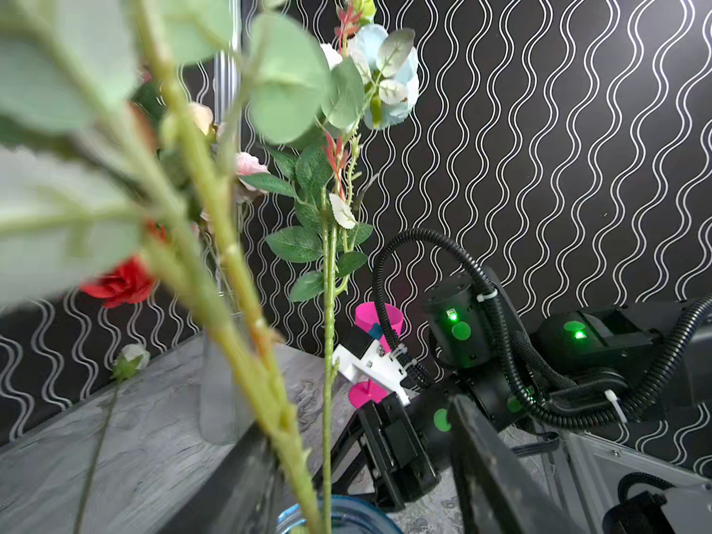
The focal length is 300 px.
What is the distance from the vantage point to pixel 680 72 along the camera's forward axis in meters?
0.355

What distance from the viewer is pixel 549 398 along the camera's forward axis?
217mm

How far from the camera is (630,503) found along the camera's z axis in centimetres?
29.4

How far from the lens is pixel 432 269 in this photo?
0.564m

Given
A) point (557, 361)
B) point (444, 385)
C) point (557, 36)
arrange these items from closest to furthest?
point (557, 361) < point (444, 385) < point (557, 36)

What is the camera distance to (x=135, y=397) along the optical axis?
20.87 inches

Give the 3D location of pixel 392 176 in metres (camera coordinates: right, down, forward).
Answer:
(0.068, -0.156, 0.537)

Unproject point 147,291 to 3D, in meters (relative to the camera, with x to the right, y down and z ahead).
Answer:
(-0.182, 0.019, 0.274)

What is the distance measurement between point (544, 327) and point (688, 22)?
1.438 ft

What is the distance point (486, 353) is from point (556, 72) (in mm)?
411

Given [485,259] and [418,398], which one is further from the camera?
[485,259]

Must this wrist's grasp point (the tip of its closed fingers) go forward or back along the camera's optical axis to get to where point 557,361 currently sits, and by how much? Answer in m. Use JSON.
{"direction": "forward", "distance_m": 0.130}

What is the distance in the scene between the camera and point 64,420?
18.80 inches

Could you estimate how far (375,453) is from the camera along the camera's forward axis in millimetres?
226

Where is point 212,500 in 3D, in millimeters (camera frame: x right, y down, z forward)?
(-29, 45, 66)

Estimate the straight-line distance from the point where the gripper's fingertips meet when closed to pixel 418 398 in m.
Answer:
0.193

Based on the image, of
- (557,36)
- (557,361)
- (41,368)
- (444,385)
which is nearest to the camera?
(557,361)

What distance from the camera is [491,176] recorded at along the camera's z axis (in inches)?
18.67

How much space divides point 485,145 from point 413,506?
1.651 ft

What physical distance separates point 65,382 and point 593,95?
35.54 inches

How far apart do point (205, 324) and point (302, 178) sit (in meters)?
0.173

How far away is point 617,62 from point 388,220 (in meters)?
0.393

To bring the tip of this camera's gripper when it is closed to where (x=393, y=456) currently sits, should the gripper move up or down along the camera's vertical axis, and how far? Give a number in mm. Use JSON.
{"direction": "down", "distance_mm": 86}

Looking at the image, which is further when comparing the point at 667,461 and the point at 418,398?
the point at 667,461

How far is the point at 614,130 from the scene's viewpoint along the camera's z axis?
0.397m

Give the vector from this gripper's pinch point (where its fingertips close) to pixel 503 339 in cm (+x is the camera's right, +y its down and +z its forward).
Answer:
(11.0, 0.6, 13.1)
